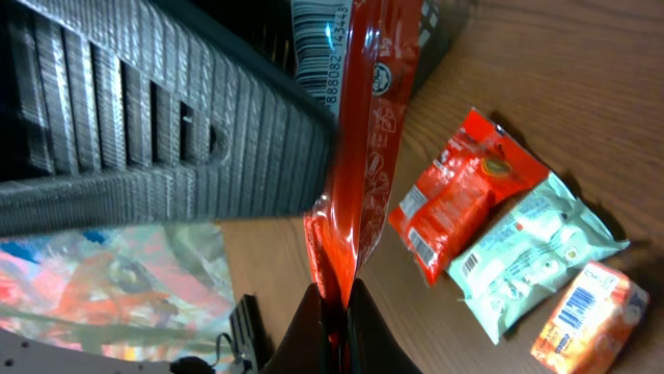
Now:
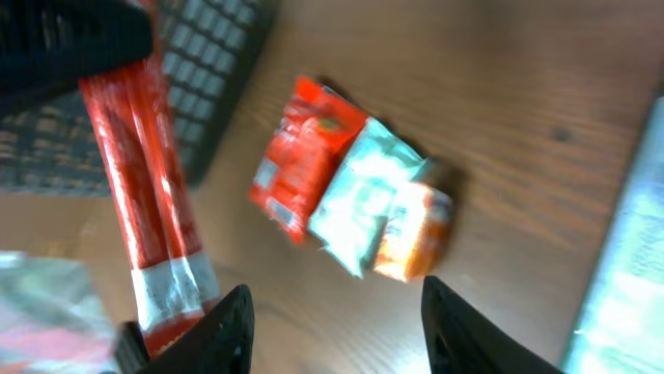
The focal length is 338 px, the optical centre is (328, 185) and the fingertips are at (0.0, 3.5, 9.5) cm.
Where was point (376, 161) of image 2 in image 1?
[552, 225]
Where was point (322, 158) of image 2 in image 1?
[480, 203]
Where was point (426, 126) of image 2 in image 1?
[629, 198]
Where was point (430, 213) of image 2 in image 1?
[621, 311]
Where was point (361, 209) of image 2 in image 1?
[520, 272]
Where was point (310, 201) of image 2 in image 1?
[456, 244]
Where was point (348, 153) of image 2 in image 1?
[516, 206]
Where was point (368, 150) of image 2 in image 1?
[544, 210]
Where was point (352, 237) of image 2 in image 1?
[500, 299]
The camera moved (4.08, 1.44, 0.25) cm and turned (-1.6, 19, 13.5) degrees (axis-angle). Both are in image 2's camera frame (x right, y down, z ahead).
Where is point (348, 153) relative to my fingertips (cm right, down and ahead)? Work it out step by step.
Match in image 1: (516, 206)
Lens distortion: small
With the camera's turn undone = (516, 206) rotated by (1.6, -19, -13.5) degrees = (388, 168)
Parallax in x = 388 - 348 = 40 px
Pixels from centre = 388 - 328 = 60 px
Depth = (focal length * move right - pixels from centre * move ahead) / parallax = (338 * 4.08 - 60 * 0.25) / 40 = (1379.04 - 15) / 40 = 1364.04 / 40 = 34.1 cm
Right of the camera = (x - centre x) * depth / focal length = (348 - 328) * 34.1 / 338 = 2.0 cm
Down from the camera = (y - centre y) * depth / focal length = (153 - 185) * 34.1 / 338 = -3.2 cm
From the fingertips = (right, down, depth) - fingertips = (2.0, -3.2, 34.1) - (0.0, 3.5, 9.5) = (2.0, -6.7, 24.6) cm
Would the fingertips close on that exact spot? no
